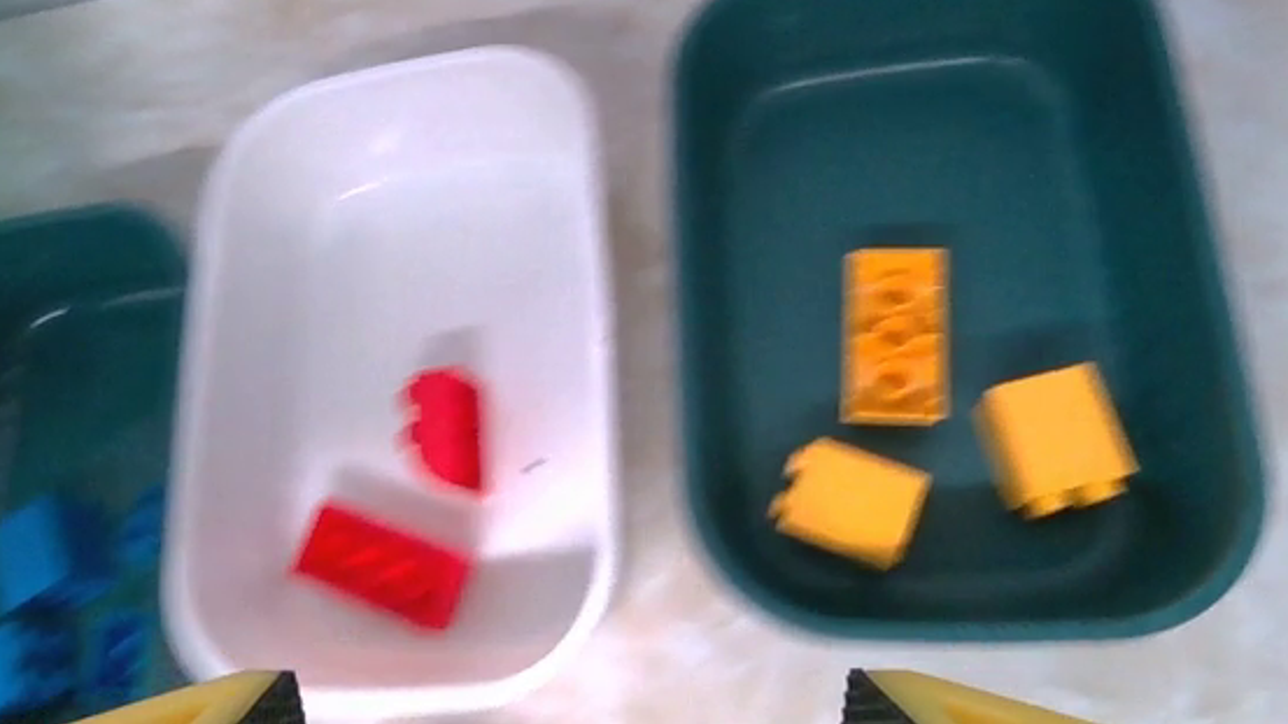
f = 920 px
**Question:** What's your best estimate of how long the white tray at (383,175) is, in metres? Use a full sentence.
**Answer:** At its longest, the white tray at (383,175) measures roughly 0.247 m.

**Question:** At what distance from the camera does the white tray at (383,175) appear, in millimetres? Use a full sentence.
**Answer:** Measured from the camera, the white tray at (383,175) is 415 mm away.

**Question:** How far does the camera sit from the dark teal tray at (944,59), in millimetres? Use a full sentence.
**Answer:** The depth of the dark teal tray at (944,59) is 371 mm.

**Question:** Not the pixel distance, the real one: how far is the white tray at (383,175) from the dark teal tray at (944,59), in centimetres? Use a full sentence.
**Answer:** As the crow flies, the white tray at (383,175) to the dark teal tray at (944,59) is 24.4 cm.

